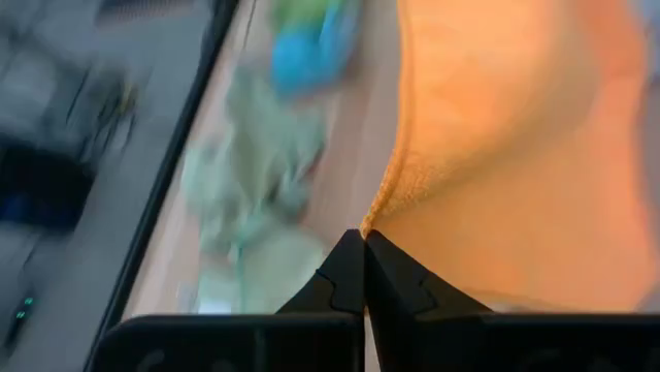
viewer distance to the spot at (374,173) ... 42.4 centimetres.
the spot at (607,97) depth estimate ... 31.0 centimetres.
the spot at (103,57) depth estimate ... 275.6 centimetres.
